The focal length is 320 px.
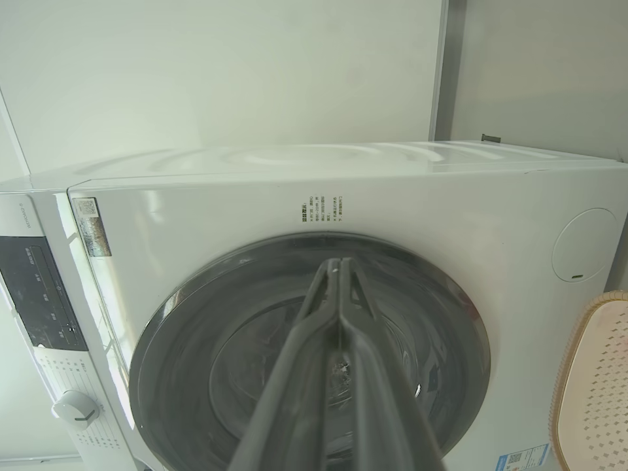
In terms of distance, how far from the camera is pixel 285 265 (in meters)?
0.39

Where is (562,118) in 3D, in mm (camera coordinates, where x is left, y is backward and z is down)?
(-444, -540, -214)

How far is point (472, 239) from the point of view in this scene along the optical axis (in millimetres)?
398

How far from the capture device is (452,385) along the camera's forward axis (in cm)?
44.1

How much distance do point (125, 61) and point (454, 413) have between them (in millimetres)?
1042

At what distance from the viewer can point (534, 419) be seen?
1.612 ft

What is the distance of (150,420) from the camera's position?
432 millimetres

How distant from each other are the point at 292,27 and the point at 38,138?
27.77 inches

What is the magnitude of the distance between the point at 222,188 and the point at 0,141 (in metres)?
0.88

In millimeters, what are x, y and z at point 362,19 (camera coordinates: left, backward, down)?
(-125, -847, -549)

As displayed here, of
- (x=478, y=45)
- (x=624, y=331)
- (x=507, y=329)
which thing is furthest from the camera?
(x=478, y=45)

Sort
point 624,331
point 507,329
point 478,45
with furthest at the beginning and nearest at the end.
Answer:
1. point 478,45
2. point 507,329
3. point 624,331

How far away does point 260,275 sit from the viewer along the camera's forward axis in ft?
1.30

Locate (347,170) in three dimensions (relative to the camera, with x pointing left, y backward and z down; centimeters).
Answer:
(-4.2, -41.4, -8.2)

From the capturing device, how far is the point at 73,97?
87.5 centimetres

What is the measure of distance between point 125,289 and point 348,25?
31.82 inches

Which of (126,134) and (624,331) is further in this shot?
(126,134)

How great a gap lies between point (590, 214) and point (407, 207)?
0.853ft

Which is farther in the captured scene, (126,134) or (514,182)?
(126,134)

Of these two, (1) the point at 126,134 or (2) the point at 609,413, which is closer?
(2) the point at 609,413

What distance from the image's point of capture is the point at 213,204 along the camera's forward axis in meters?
0.38

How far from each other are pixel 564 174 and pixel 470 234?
0.14 meters

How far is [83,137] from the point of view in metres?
0.91
